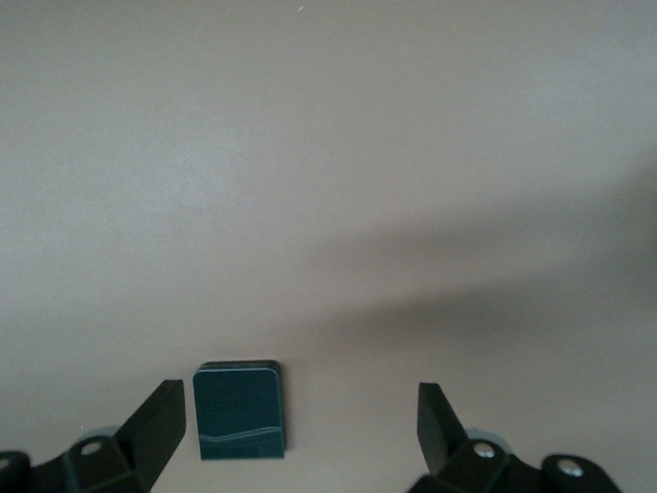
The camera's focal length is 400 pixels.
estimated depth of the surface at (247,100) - 31 cm
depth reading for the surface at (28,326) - 34 cm
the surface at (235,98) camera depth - 31 cm
